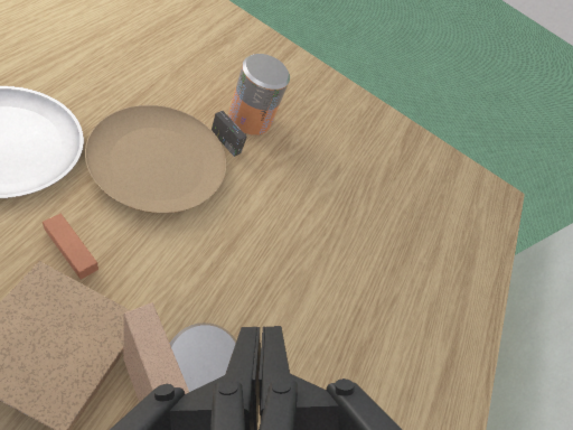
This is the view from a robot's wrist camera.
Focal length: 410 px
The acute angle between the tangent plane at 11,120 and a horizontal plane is 0 deg.
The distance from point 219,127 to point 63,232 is 27.1 centimetres.
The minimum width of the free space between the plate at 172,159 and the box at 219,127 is 1.2 centimetres.
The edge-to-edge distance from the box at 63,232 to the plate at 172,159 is 5.6 centimetres.
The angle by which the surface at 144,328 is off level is 0 deg.
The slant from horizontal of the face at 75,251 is 0 deg.
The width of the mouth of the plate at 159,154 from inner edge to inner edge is 18.7 centimetres.
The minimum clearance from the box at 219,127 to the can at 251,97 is 2.3 centimetres.
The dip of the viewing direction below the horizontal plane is 53 deg.
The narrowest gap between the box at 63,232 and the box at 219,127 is 25.7 centimetres.
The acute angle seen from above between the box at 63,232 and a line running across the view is 47 deg.
